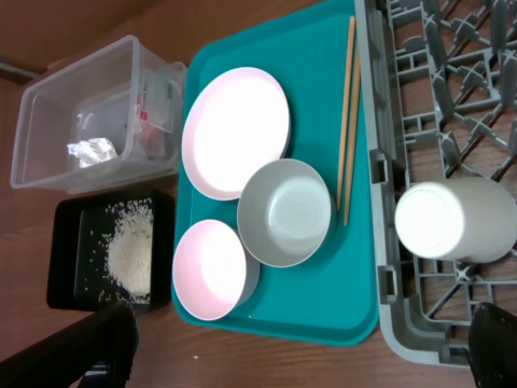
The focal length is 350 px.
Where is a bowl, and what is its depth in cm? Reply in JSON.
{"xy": [287, 215], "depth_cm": 43.1}
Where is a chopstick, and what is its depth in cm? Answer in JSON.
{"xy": [349, 58], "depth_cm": 42.0}
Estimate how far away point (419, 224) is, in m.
0.257
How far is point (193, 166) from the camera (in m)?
0.507
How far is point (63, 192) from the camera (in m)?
0.705
